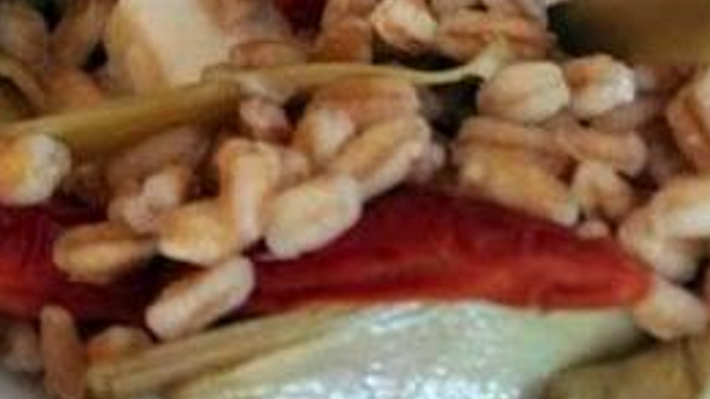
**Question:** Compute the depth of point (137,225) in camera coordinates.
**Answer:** Roughly 27.0 cm

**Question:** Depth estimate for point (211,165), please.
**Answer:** Roughly 27.3 cm

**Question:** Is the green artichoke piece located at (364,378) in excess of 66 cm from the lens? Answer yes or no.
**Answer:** No

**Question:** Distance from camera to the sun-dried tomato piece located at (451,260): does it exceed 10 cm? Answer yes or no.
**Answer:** Yes

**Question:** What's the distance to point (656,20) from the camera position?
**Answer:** Roughly 27.4 cm

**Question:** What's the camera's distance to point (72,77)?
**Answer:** Roughly 29.0 cm

